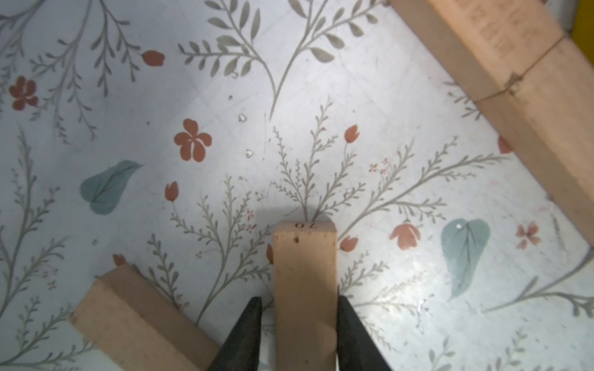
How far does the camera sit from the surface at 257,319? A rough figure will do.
The surface at 257,319 sits about 9 centimeters away.
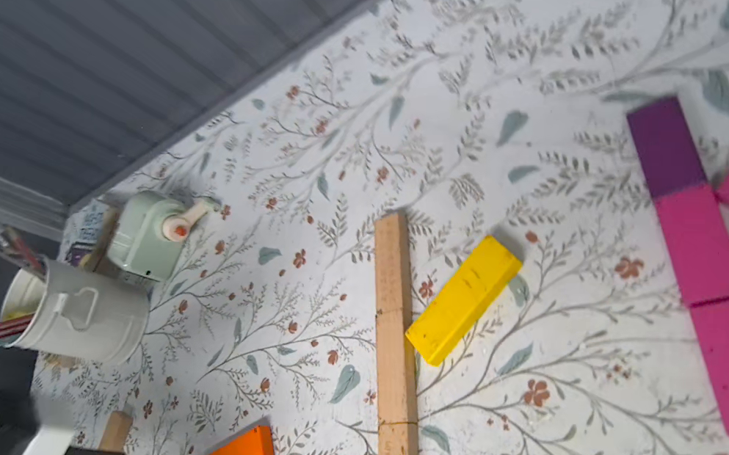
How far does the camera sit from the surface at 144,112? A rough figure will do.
The surface at 144,112 sits about 69 centimeters away.
